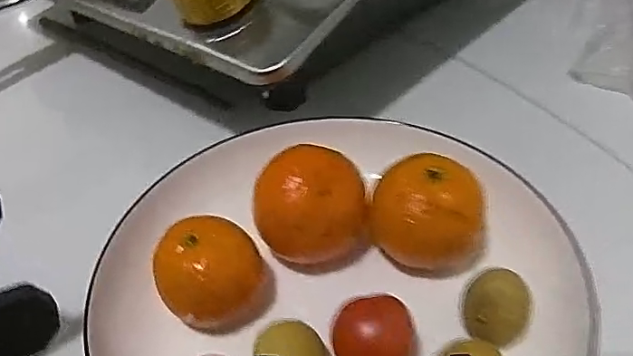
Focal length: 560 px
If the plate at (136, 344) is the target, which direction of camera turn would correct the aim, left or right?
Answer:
left
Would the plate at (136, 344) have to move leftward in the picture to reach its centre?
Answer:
no
